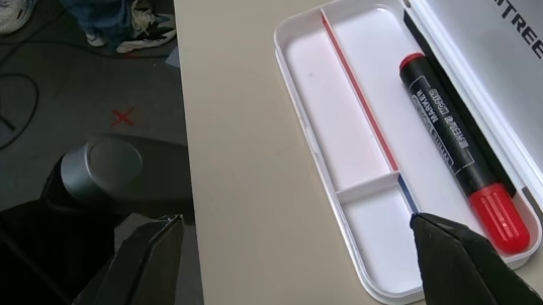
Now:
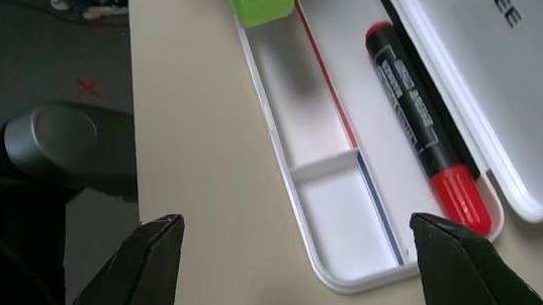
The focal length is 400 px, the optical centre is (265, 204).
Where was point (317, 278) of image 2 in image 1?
[365, 291]
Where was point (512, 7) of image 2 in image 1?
[539, 41]
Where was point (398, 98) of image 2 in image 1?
[434, 123]
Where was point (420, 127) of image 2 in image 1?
[456, 150]
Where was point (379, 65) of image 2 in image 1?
[414, 93]
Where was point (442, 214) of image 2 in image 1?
[481, 228]
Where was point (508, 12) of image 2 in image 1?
[535, 45]
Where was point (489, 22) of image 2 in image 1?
[518, 53]
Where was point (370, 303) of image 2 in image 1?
out of view
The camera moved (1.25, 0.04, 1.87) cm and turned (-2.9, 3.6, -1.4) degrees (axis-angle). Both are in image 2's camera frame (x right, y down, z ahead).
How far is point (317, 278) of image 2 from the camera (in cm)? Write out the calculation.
Same point in image 1: (365, 291)
Lens distortion: small
Without the rotation = (365, 291) rotated by (2.9, -3.6, 1.4) degrees = (336, 271)
Parallax in x = 336 - 317 = 19 px
Pixels from centre = 336 - 265 = 71 px
Depth = (focal length · move right - pixels from centre · move ahead) / parallax = (400 · 1.25 - 71 · 1.87) / 19 = (500 - 132.77) / 19 = 367.23 / 19 = 19.3 cm
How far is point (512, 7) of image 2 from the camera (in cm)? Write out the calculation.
Same point in image 1: (539, 41)
Lens distortion: small
Without the rotation = (539, 41) rotated by (2.9, -3.6, 1.4) degrees = (513, 30)
Parallax in y = 30 - 7 = 23 px
Pixels from centre = 30 - 204 = -174 px
Depth = (focal length · move down - pixels from centre · move ahead) / parallax = (400 · 0.04 - (-174) · 1.87) / 23 = (16 - (-325.38)) / 23 = 341.38 / 23 = 14.8 cm
